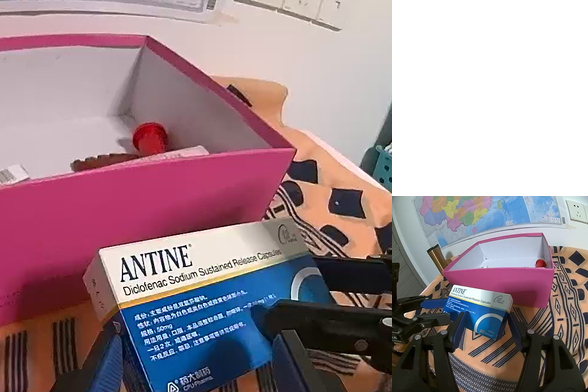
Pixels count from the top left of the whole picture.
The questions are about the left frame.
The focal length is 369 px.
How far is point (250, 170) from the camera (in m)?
0.232
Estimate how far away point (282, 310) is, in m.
0.136
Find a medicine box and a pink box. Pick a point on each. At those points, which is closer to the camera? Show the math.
Medicine box: at (197, 308), depth: about 13.2 cm
Pink box: at (53, 243), depth: about 18.1 cm
Comparison: 13.2 < 18.1
Closer: medicine box
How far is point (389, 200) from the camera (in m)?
0.445
